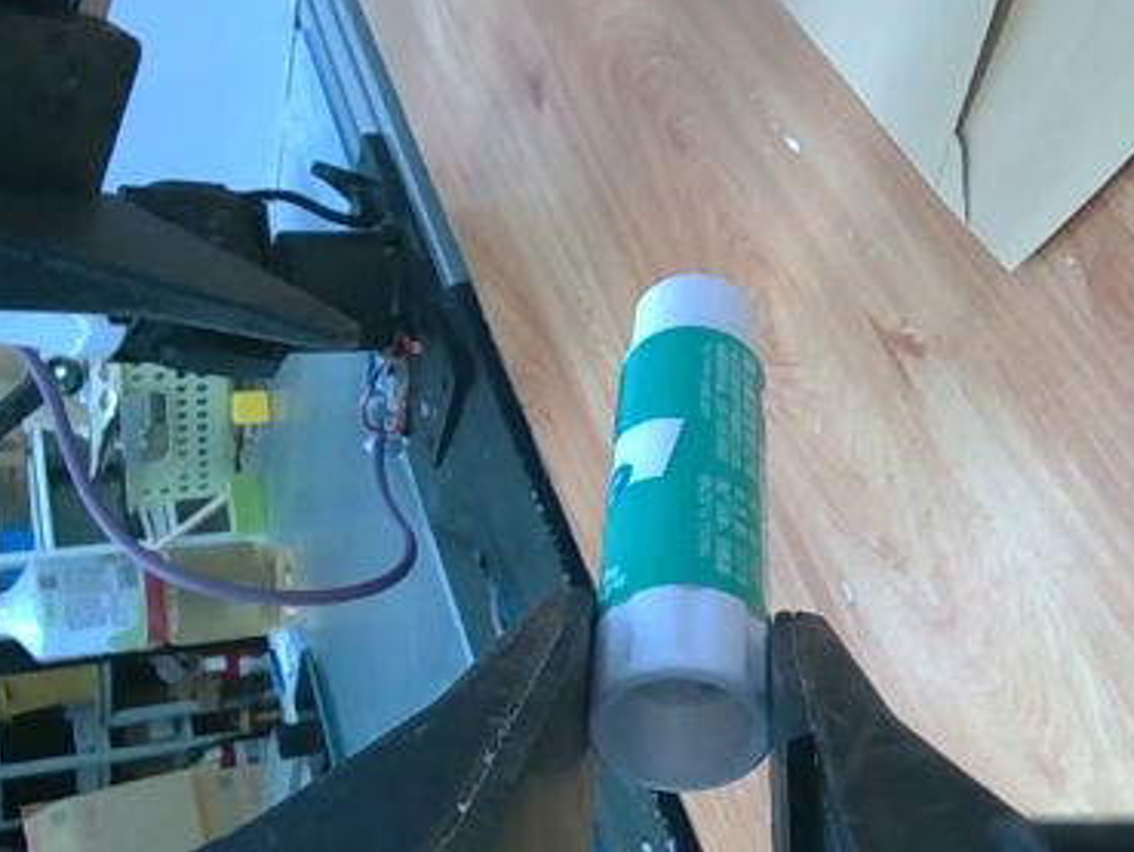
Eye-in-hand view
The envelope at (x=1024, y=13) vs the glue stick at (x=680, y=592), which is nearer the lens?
Looks like the glue stick.
